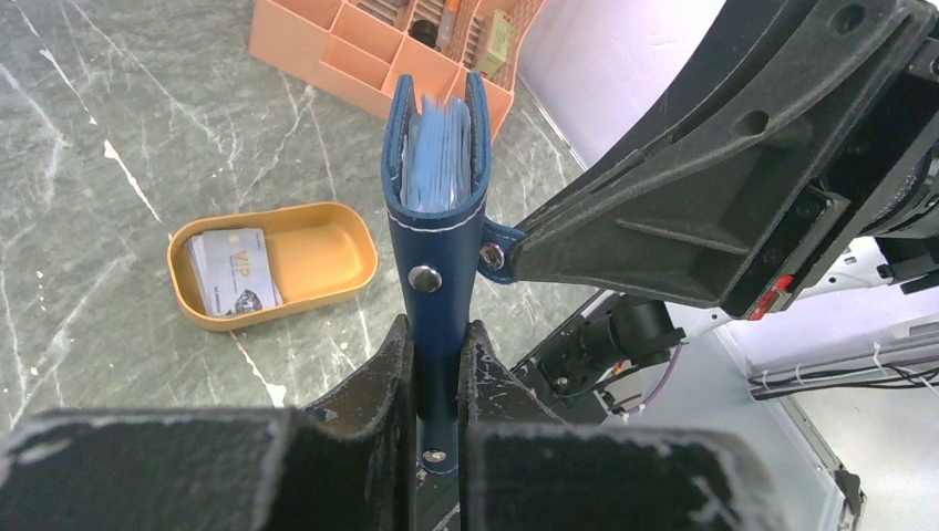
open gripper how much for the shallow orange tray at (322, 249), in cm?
Somewhere near 10.8 centimeters.
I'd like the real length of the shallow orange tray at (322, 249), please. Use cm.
Probably 19.5 centimeters.
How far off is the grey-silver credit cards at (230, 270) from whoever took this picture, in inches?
Maybe 17.6 inches.
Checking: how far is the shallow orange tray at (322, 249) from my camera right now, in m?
It's 0.526 meters away.
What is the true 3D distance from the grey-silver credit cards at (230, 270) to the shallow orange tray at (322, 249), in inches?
Approximately 4.1 inches.
